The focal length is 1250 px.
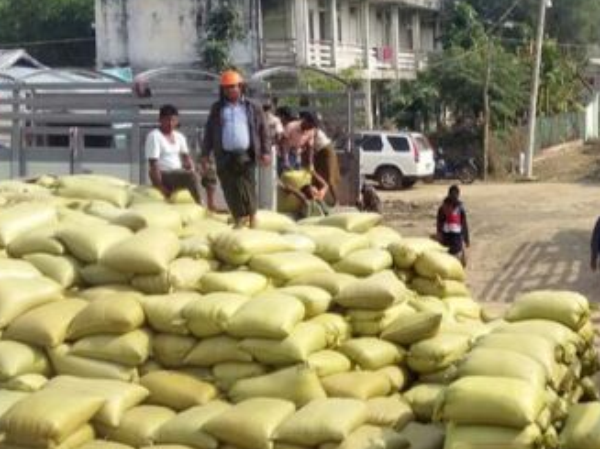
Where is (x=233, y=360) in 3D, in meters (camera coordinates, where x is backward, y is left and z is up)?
(-6.77, 0.35, -0.73)

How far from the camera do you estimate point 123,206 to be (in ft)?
29.4

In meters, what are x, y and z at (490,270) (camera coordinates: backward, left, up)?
(-15.36, -2.35, -0.57)

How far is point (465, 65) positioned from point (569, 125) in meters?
9.93

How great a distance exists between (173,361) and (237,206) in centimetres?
251

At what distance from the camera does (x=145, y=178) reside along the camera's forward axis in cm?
1215

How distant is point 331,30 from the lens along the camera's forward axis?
108ft

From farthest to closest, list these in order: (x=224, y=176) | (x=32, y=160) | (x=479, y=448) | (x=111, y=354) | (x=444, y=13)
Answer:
(x=444, y=13) > (x=32, y=160) > (x=224, y=176) > (x=111, y=354) > (x=479, y=448)

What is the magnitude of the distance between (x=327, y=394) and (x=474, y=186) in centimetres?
2200

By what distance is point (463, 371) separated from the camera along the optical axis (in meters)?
6.22

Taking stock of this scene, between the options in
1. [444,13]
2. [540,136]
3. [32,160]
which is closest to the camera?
[32,160]

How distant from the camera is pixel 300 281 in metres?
7.44

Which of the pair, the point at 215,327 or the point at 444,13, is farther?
the point at 444,13

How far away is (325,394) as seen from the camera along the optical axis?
261 inches

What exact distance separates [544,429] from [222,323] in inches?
70.9

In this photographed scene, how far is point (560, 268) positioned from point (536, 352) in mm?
8773

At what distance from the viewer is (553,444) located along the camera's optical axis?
6.18m

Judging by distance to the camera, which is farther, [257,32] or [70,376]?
[257,32]

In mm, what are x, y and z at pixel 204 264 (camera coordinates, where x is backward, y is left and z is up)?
(-7503, 562, -240)

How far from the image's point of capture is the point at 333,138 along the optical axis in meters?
15.6

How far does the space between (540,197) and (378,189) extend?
14.1 feet

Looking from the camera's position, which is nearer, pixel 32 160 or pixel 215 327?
pixel 215 327

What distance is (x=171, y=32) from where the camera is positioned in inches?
1234
